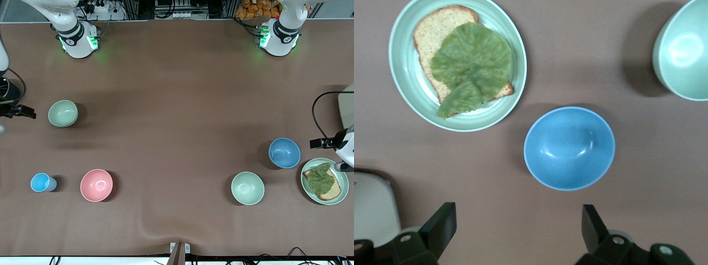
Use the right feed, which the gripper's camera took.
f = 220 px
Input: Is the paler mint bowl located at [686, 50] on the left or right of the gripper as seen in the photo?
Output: right
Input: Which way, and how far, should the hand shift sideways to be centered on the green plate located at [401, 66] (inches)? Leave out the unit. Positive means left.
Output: 7.4
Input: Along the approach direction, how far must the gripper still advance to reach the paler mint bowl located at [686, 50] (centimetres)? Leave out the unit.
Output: 16.7
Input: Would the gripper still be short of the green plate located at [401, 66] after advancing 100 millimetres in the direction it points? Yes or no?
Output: Yes.
